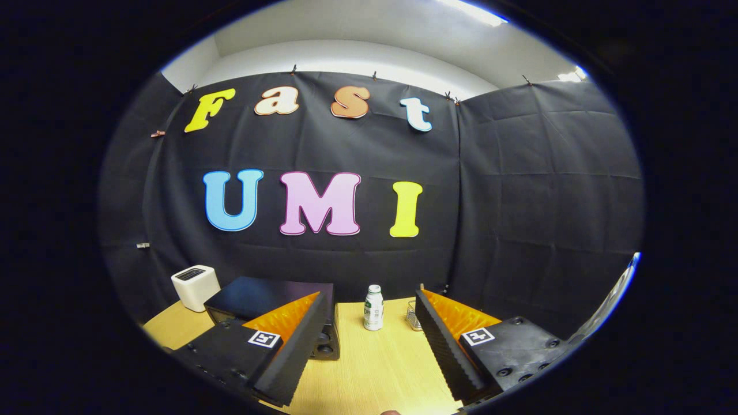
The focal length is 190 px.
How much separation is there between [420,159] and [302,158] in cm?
62.1

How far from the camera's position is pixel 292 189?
787 mm

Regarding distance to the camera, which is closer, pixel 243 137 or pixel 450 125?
pixel 243 137

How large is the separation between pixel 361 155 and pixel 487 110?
2.892 ft

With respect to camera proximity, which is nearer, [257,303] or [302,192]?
[257,303]

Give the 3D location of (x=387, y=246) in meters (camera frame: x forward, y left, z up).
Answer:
(0.918, -0.068, -0.181)

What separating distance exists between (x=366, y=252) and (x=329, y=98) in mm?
959

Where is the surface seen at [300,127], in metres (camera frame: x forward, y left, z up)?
(0.789, 0.358, 0.494)

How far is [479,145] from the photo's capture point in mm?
933

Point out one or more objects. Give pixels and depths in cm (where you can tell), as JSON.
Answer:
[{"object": "wooden table", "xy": [375, 362]}, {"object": "black toaster oven", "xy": [260, 299], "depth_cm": 37.7}, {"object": "white toaster", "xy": [195, 287]}, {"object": "green label", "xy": [373, 308], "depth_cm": 51.0}]

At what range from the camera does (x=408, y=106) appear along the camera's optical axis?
971 mm

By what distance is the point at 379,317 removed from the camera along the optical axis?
51.7 centimetres

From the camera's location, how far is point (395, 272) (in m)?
0.932

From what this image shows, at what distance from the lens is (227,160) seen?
68.0cm

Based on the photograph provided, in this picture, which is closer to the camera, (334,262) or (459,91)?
(334,262)

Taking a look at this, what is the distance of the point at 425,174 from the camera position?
0.989m

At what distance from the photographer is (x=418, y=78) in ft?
3.363

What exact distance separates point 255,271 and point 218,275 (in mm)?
238
